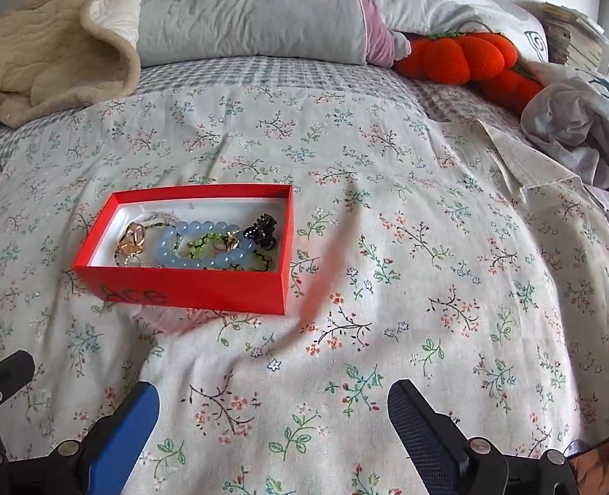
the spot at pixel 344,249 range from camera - 27.9cm.
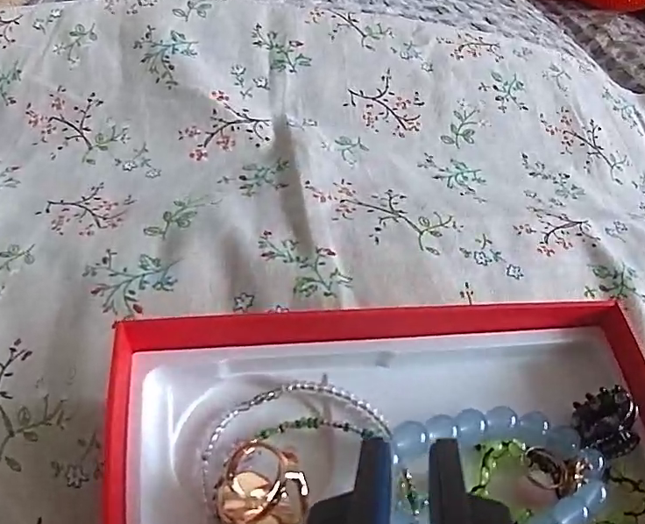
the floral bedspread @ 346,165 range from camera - 32.4cm.
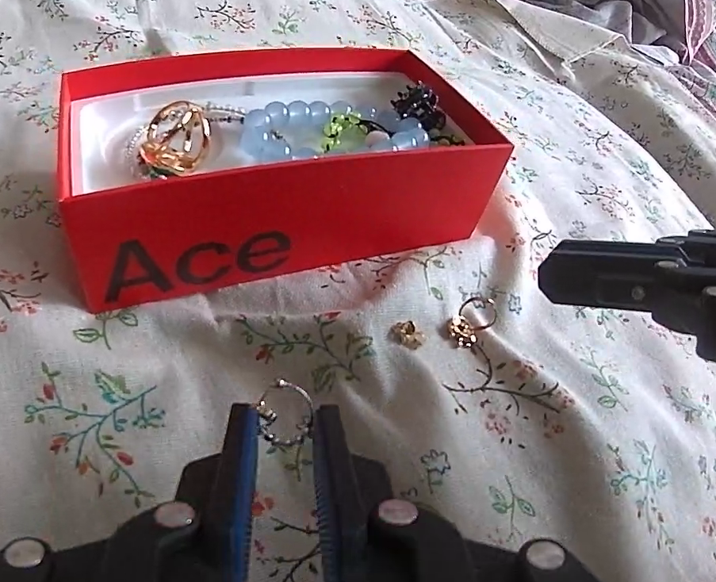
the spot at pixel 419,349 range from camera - 18.4cm.
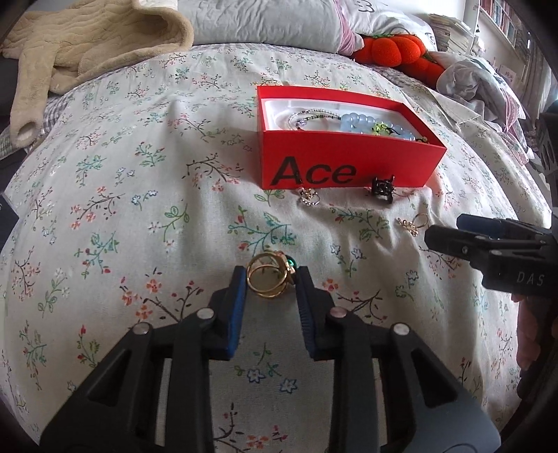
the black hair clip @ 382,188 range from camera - 16.8cm.
